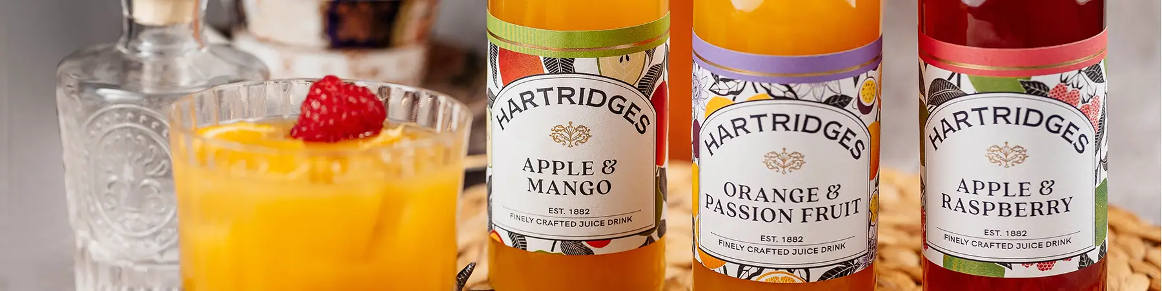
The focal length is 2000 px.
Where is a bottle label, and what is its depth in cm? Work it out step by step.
Position in the image: (785, 162)
Edges: (785, 57), (785, 280)
Size in the image = 280 - 57 = 223 px
True size ~ 7.1 cm
Distance from the camera = focal length * true size / size in the image = 2000 * 7.1 / 223 = 63.7 cm
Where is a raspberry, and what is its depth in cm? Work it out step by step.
Position in the image: (338, 112)
Edges: (299, 116), (383, 108)
Size in the image = sqrt((383 - 299)**2 + (116 - 108)**2) = 84 px
True size ~ 2.7 cm
Distance from the camera = focal length * true size / size in the image = 2000 * 2.7 / 84 = 64.3 cm
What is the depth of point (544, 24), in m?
0.663
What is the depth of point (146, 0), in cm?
73.9
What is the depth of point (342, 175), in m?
0.617
